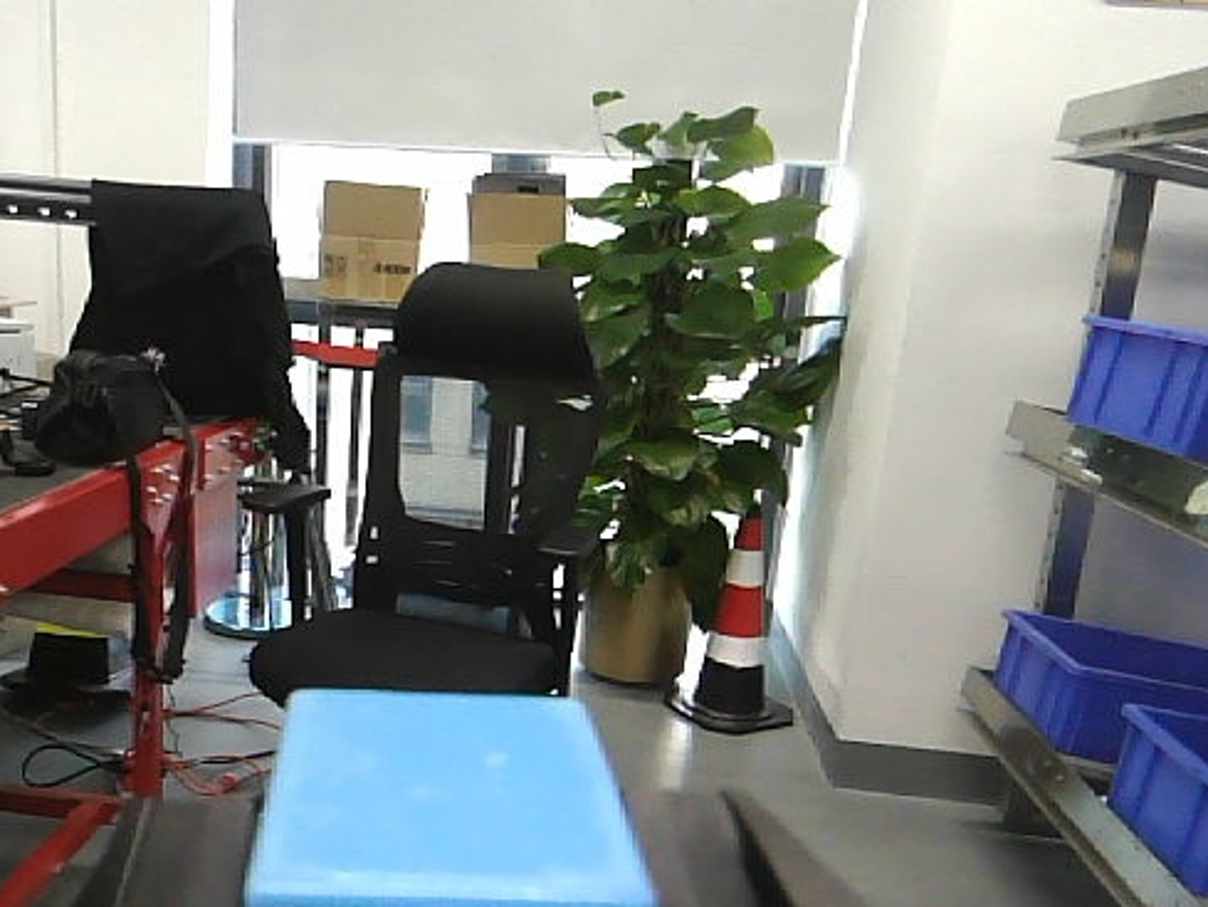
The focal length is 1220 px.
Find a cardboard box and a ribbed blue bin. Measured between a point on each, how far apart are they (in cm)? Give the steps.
Cardboard box: at (369, 221), depth ≈ 299.2 cm
Ribbed blue bin: at (1164, 792), depth ≈ 171.5 cm
Difference across the image ≈ 163.7 cm
Depth difference = 299.2 - 171.5 = 127.7 cm
Total distance = sqrt(difference across the image^2 + depth difference^2) = sqrt(163.7^2 + 127.7^2) = 207.6 cm
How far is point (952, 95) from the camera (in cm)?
227.2
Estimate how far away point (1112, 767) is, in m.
1.980
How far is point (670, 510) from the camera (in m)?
2.760
